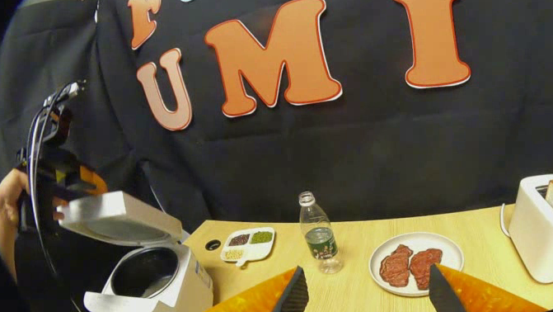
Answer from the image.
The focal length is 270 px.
the surface at (535, 24) vs the surface at (282, 213), which is further away
=> surface at (282, 213)
the surface at (411, 109) vs the surface at (376, 309), which is further away
=> surface at (411, 109)
the surface at (513, 62) vs the surface at (143, 167), which is further away
=> surface at (143, 167)
From the camera, how far is the surface at (480, 252) in inches? Number only.
=> 15.4
How far apart are the surface at (282, 213) and the surface at (143, 167) in real space, point to point in inches? Number only.
=> 23.0
